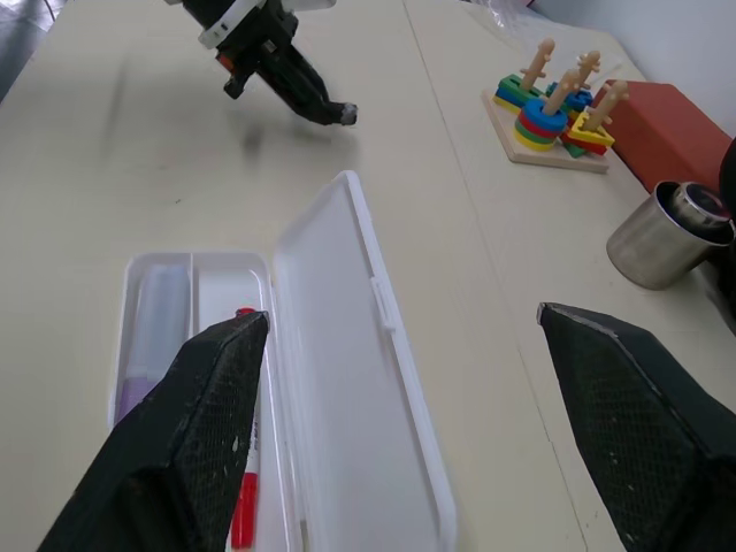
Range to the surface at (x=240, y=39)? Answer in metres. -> Roughly 0.337 metres.
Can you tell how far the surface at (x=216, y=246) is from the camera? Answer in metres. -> The depth is 0.318 metres.
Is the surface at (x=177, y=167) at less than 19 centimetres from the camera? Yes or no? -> no
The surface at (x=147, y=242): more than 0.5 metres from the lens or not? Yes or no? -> no
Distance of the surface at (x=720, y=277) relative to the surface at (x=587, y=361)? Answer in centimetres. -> ~46.8 centimetres
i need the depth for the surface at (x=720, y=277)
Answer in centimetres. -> The camera is 43.6 centimetres from the surface at (x=720, y=277).
